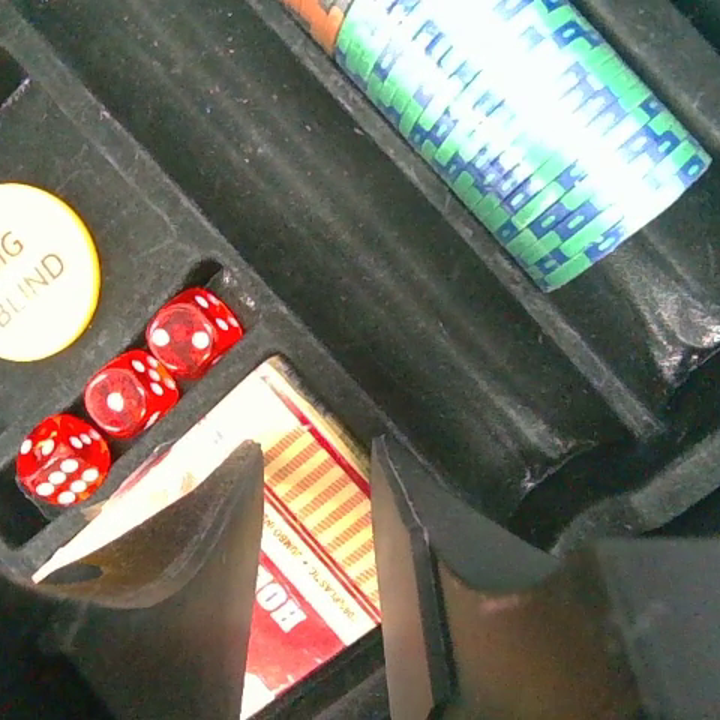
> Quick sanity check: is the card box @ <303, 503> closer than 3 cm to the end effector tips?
Yes.
